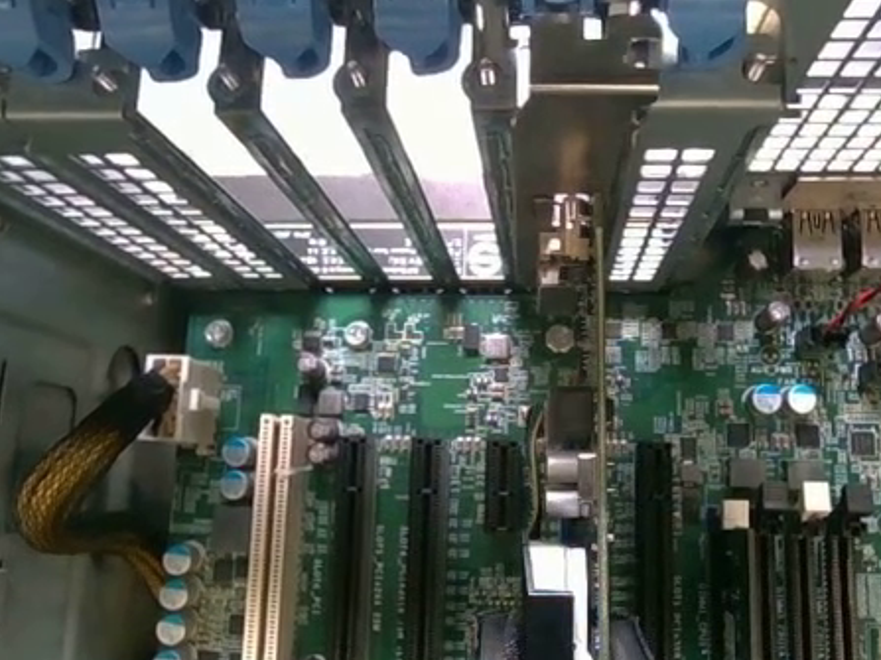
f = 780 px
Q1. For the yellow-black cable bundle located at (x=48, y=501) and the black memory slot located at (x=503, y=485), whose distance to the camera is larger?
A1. black memory slot

